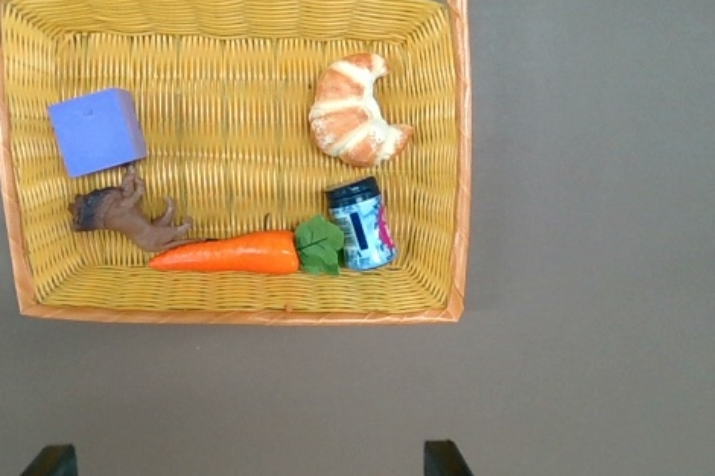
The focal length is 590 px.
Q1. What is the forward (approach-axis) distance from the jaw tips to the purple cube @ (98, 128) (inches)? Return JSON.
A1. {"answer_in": 13}

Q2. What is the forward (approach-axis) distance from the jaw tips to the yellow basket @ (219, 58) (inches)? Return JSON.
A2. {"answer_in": 16}

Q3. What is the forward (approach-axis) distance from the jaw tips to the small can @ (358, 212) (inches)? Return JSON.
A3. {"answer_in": 14}

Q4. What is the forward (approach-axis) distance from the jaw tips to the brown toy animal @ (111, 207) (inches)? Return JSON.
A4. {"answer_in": 15}

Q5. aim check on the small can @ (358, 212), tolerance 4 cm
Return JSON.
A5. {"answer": false}

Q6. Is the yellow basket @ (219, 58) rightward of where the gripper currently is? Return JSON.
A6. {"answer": false}

